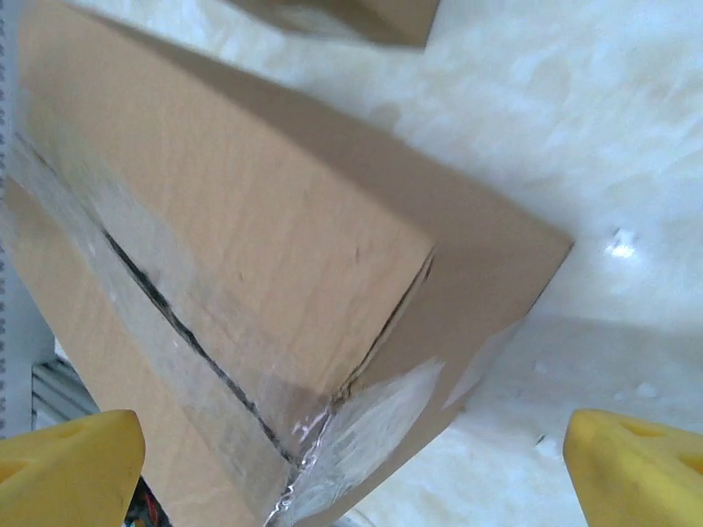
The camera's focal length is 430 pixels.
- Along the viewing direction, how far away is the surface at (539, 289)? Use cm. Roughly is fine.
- 21 centimetres.
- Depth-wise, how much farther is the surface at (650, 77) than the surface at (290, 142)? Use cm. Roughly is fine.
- 9 centimetres.
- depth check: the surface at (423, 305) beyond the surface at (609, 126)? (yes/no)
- No.
